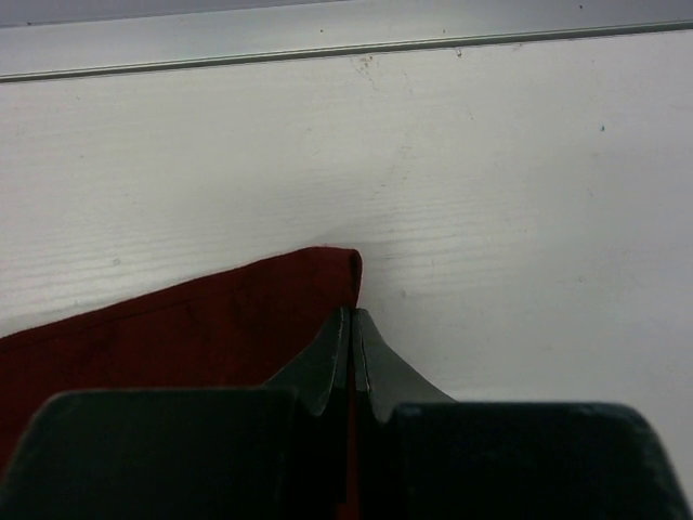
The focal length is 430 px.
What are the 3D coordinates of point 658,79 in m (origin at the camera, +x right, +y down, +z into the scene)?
(0.124, -0.076, 0.172)

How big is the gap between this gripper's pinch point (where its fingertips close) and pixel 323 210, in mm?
46

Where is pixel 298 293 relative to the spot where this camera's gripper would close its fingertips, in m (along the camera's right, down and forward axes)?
(-0.020, -0.008, 0.013)

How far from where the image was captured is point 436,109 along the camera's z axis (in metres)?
0.169

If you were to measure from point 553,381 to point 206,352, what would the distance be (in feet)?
0.459

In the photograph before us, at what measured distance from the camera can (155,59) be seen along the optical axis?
16.8 cm

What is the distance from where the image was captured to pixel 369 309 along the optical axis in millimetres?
171

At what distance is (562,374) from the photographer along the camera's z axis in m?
0.174

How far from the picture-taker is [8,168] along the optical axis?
16.4cm

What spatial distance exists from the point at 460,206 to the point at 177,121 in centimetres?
11.7

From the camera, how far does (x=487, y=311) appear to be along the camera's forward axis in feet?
0.565

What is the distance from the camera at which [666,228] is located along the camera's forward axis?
17.3cm

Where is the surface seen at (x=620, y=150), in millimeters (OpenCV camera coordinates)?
(108, -48, 172)

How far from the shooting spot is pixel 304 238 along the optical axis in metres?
0.169

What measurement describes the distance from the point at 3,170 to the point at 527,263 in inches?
8.28

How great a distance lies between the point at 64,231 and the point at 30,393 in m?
0.063

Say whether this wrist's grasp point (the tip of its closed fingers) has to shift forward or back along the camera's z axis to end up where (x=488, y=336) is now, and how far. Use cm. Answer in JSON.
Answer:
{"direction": "forward", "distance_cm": 2.3}

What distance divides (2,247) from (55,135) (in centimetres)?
4.9

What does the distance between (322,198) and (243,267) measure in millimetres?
41

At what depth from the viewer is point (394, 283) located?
0.171 meters

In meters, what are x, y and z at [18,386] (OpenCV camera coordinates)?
(-0.126, 0.045, 0.158)

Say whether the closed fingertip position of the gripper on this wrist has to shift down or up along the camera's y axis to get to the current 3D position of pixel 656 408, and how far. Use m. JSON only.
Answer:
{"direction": "down", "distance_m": 0.042}
